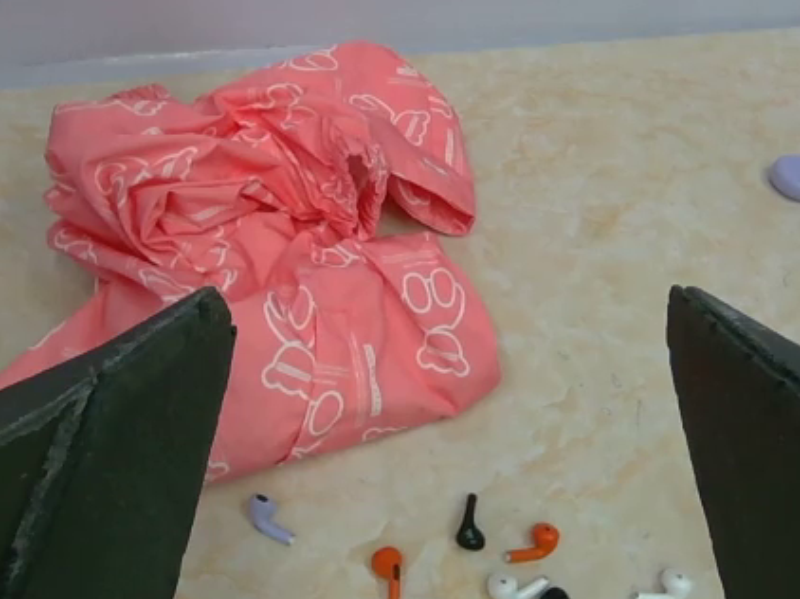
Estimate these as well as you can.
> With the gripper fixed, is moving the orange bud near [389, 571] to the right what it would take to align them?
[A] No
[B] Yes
B
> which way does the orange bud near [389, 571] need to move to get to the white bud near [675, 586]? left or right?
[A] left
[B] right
B
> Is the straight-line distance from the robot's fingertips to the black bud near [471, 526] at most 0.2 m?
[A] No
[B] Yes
A
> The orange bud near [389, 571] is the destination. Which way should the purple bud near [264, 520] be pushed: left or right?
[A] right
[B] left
A
